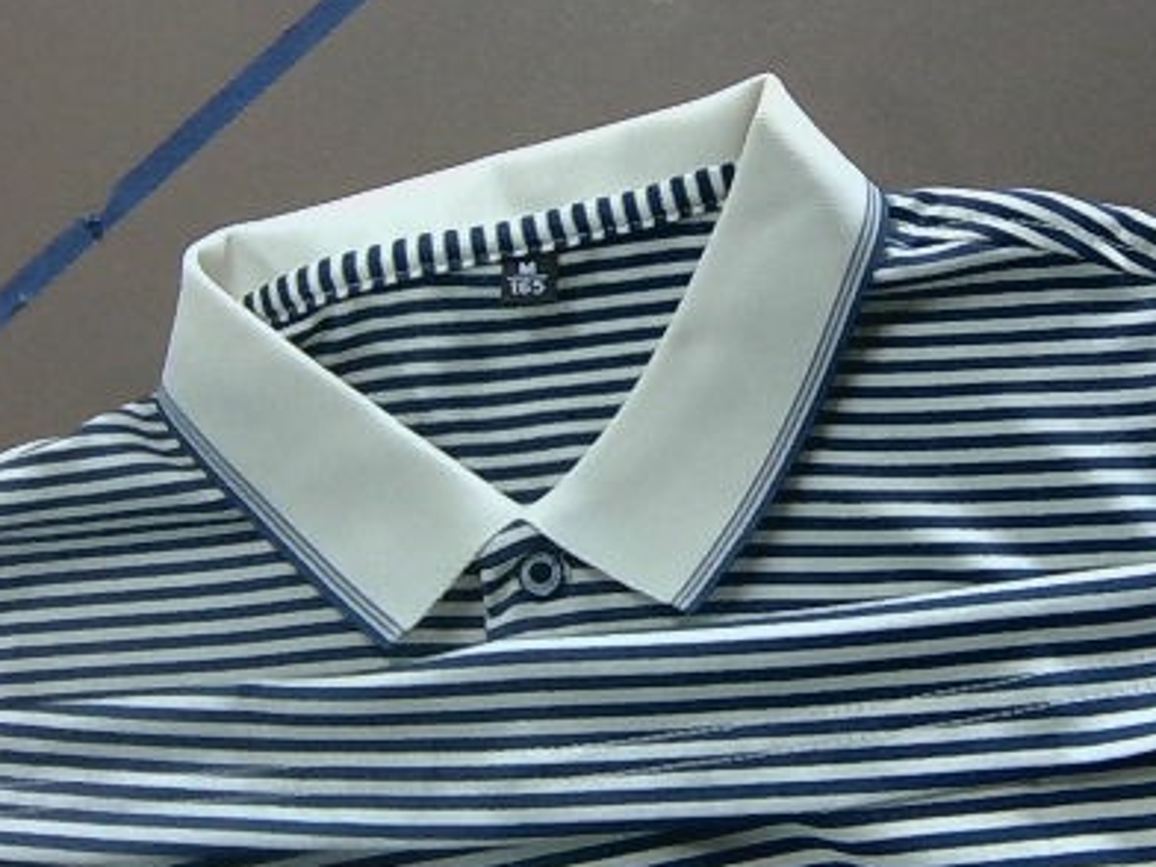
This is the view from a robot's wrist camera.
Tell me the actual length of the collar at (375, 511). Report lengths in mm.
Roughly 161 mm.

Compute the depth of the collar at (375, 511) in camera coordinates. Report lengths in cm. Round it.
33 cm or so.

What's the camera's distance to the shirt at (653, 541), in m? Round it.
Around 0.31 m.

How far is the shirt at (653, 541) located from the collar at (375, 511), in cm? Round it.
Straight line: 7 cm.

